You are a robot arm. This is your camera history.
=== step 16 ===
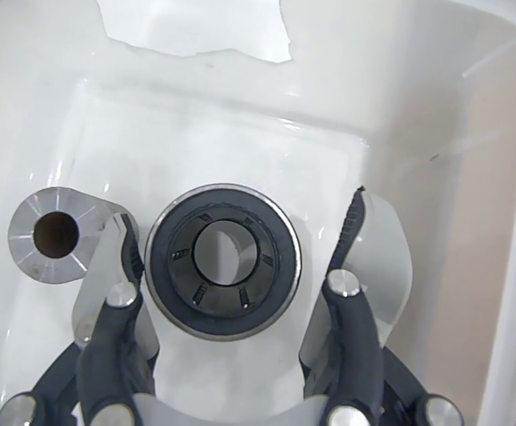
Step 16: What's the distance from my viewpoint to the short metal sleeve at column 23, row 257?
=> 11.7 centimeters.
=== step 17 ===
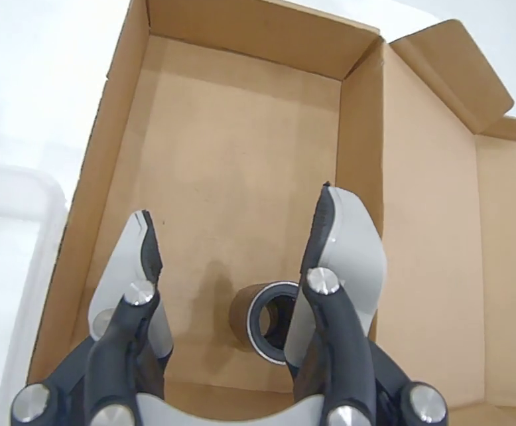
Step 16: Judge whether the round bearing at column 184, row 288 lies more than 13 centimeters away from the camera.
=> No.
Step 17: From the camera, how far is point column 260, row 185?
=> 29.3 centimeters.
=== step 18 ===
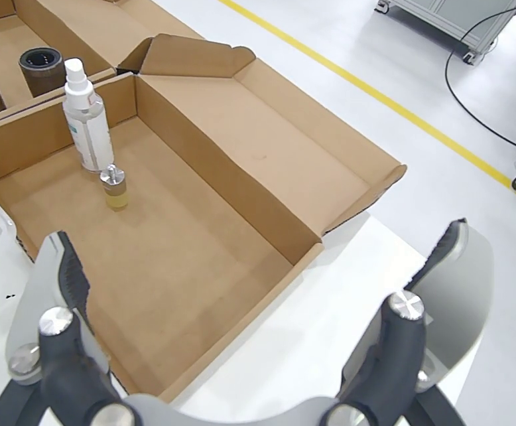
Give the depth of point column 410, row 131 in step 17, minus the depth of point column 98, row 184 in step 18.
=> -10.0 centimeters.
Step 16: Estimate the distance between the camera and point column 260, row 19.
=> 11.1 centimeters.
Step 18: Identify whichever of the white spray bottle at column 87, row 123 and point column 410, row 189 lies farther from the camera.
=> Point column 410, row 189.
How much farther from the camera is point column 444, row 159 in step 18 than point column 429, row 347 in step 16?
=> 156.3 centimeters.
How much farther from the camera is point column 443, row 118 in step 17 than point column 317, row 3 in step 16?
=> 23.6 centimeters.
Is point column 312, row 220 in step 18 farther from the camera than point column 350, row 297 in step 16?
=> Yes.
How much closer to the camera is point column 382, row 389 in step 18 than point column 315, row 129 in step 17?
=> 24.9 centimeters.
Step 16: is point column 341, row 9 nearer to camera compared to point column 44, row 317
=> Yes.
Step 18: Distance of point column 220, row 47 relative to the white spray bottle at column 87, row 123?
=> 27.1 centimeters.
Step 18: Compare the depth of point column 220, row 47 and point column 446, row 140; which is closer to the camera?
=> Point column 220, row 47.
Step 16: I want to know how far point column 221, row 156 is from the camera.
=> 17.6 centimeters.
